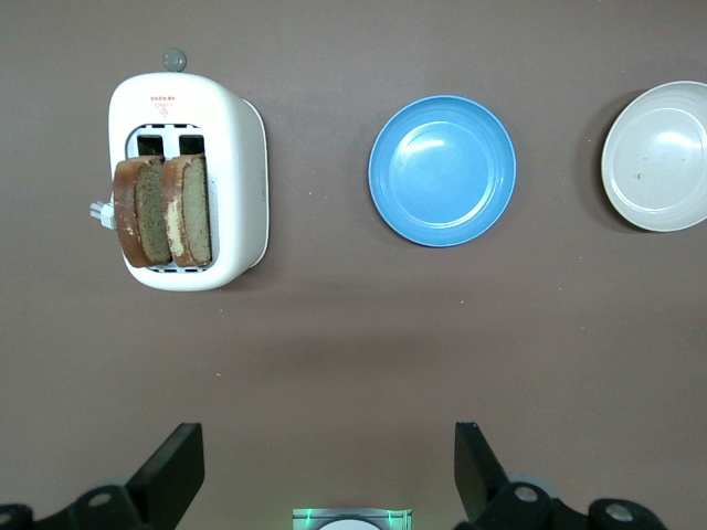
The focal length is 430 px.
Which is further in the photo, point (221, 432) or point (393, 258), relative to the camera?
point (221, 432)

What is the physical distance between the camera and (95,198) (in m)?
0.587

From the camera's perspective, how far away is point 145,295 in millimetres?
618

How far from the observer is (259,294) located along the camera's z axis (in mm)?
621

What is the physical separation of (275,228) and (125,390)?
13.50 inches

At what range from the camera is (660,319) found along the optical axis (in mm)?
644

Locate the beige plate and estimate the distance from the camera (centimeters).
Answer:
[662,155], 58.8 centimeters

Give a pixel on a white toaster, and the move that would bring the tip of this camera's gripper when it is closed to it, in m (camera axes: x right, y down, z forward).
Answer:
(238,166), offset (-0.112, -0.169, 0.274)

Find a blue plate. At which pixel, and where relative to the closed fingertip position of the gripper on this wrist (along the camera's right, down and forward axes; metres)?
[442,168], offset (0.126, -0.201, 0.419)

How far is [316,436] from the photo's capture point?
0.670 m

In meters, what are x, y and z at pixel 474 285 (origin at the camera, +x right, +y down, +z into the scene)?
(0.171, 0.023, 0.626)

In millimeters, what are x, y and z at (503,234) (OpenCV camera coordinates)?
(209, -50, 613)

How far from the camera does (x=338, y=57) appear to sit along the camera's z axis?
22.00 inches

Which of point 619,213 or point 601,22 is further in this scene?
point 619,213

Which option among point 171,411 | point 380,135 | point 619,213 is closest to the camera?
point 380,135

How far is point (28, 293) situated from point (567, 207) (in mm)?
784

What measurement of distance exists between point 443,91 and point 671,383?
57.1cm

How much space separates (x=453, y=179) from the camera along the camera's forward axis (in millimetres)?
587

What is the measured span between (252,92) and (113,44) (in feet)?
0.611

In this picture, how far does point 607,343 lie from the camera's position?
0.650 metres
